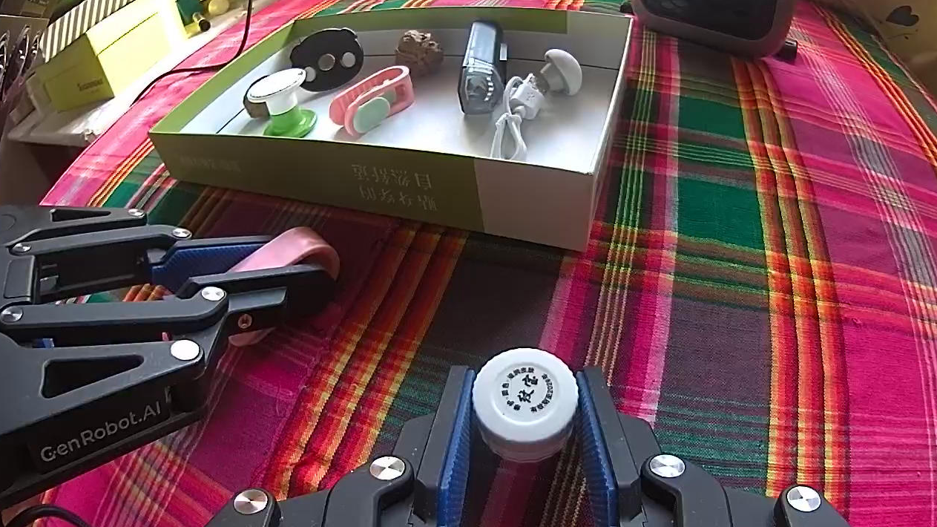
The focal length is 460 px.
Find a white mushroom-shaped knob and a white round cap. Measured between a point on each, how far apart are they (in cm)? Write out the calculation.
White mushroom-shaped knob: at (562, 70), depth ~ 21.1 cm
White round cap: at (525, 392), depth ~ 11.2 cm
Gap in the image plane ~ 13.0 cm
Depth gap = 21.1 - 11.2 = 9.9 cm
Distance = sqrt(gap in the image plane**2 + depth gap**2) = sqrt(13.0**2 + 9.9**2) = 16.3 cm
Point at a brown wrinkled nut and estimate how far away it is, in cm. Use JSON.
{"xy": [418, 50], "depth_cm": 23.4}
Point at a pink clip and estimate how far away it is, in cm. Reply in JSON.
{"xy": [377, 97], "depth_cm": 21.4}
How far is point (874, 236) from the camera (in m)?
0.162
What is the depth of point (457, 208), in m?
0.161
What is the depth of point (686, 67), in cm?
25.8
